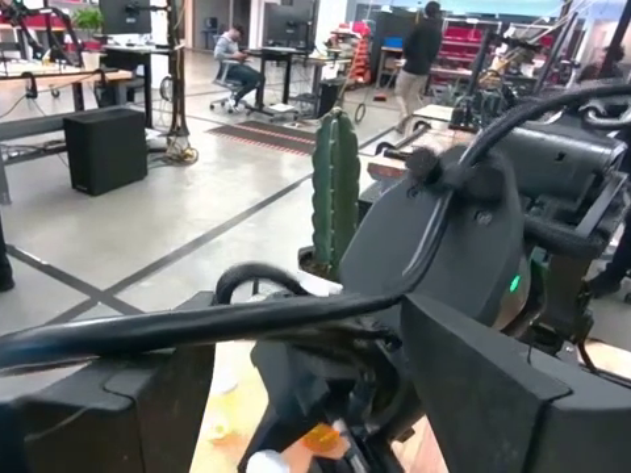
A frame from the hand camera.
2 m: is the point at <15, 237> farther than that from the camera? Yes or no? yes
